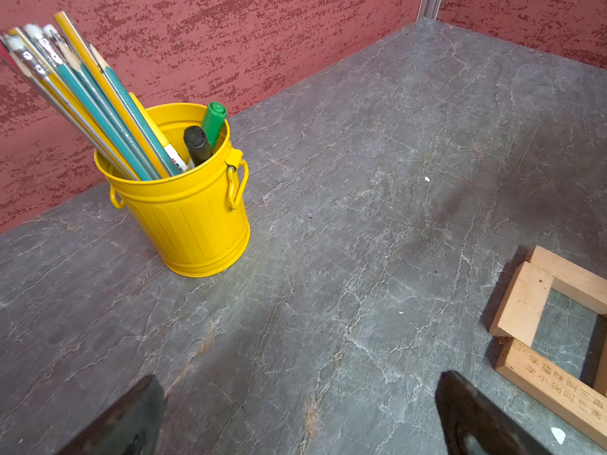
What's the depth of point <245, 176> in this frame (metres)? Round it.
Close to 0.25 m.
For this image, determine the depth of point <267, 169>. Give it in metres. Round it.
0.36 m from the camera.
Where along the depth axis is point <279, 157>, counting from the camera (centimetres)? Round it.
Depth: 37 cm.
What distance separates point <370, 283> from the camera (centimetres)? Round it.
Somewhere near 26 cm.
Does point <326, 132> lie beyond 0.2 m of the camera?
yes
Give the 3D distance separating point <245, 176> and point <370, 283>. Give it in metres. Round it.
The distance is about 0.15 m.
